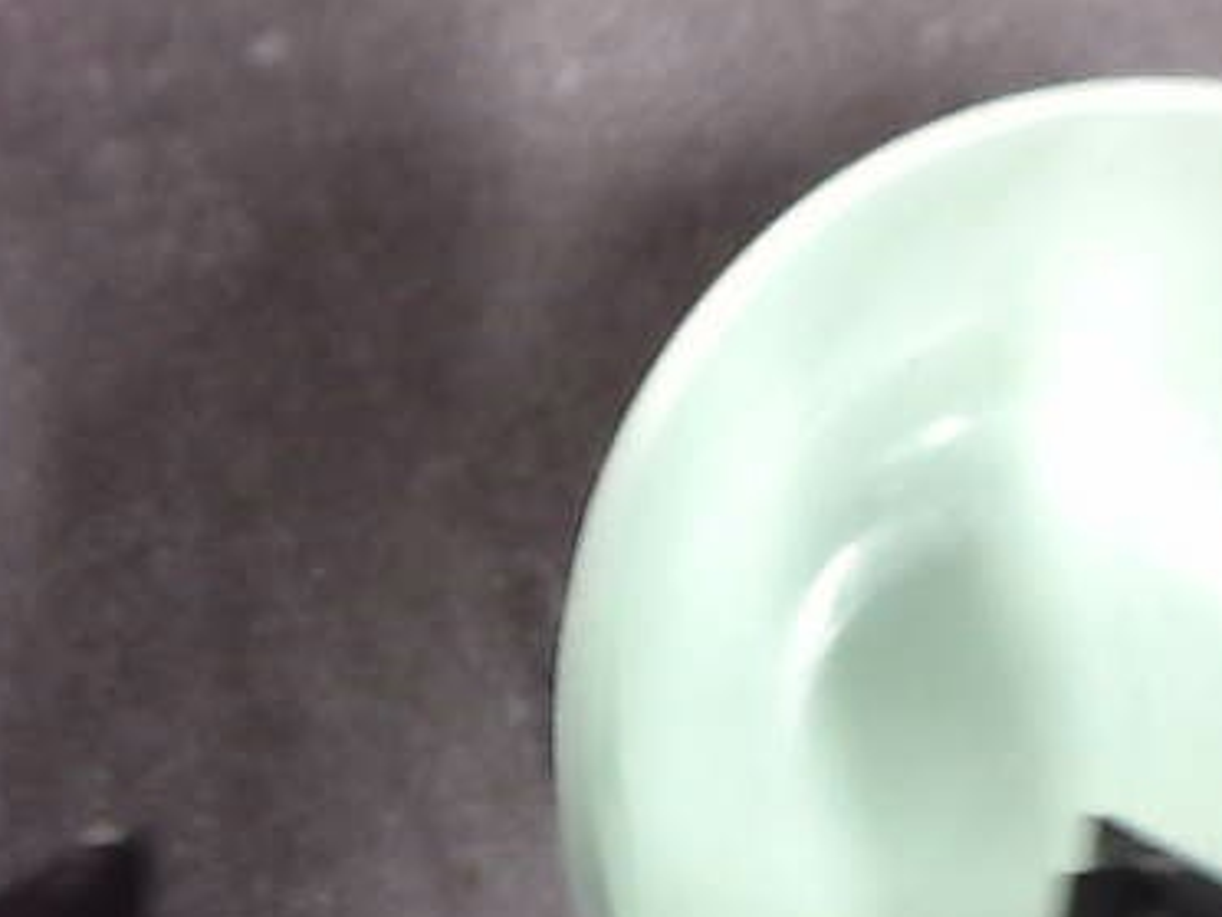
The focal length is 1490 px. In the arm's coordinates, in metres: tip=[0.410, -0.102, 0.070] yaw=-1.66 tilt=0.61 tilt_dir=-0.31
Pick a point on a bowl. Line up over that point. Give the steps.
Bowl: at (1148, 455)
Spot straight below the gripper: (594, 876)
Error right in the image ≈ 0.083 m
Error up in the image ≈ 0.059 m
Image right, in the arm's axes = (cos(yaw), sin(yaw)) = (cos(-1.66), sin(-1.66)) = (-0.089, -0.996)
Image up, in the arm's axes = (-sin(yaw), cos(yaw)) = (0.996, -0.089)
Move = error right × image right + error up × image up = 0.083 × (-0.089, -0.996) + 0.059 × (0.996, -0.089) = (0.051, -0.088) m
New position = tip + move = (0.410, -0.102) + (0.051, -0.088) = (0.461, -0.190) m
Length of the move = √(0.051² + (-0.088)²) = 0.102 m
Lined up before the move (within 0.02 m)? 0.102 ≥ 0.02, so no
